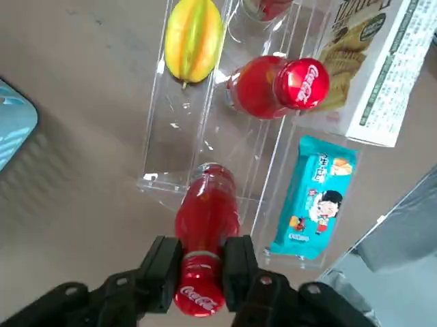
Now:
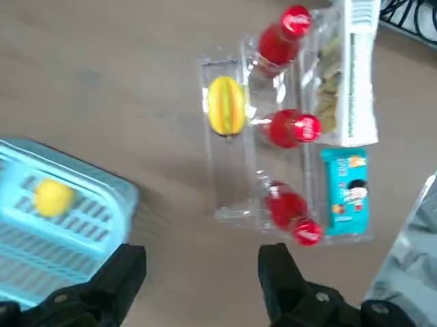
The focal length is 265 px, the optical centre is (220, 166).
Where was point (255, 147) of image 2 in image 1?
[215, 111]
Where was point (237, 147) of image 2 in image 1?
[193, 104]
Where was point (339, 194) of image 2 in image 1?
[304, 203]
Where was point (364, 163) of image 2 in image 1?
[350, 172]
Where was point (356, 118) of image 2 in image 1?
[385, 96]
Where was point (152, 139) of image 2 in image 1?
[79, 51]
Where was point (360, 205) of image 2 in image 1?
[325, 225]
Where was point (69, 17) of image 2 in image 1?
out of view
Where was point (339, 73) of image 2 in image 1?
[382, 15]
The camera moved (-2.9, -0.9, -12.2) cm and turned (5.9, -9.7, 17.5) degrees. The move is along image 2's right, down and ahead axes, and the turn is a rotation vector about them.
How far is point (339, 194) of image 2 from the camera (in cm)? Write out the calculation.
Match in image 1: (304, 203)
Lens distortion: small
Corrected for the turn = (304, 203) rotated by (-5.9, 9.7, -17.5) degrees = (370, 198)
Shift in x = 370 - 339 = 31 px
Pixels from centre = 370 - 220 = 150 px
Depth = (focal length * move right - pixels from centre * move ahead) / shift = (265 * (-2.9) - 150 * (-12.2)) / 31 = (-768.5 - (-1830)) / 31 = 1061.5 / 31 = 34.2 cm
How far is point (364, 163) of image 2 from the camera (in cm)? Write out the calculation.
Match in image 1: (350, 172)
Lens distortion: small
Corrected for the turn = (350, 172) rotated by (-5.9, 9.7, -17.5) degrees = (410, 150)
Shift in x = 410 - 364 = 46 px
Pixels from centre = 410 - 220 = 190 px
Depth = (focal length * move right - pixels from centre * move ahead) / shift = (265 * (-2.9) - 190 * (-12.2)) / 46 = (-768.5 - (-2318)) / 46 = 1549.5 / 46 = 33.7 cm
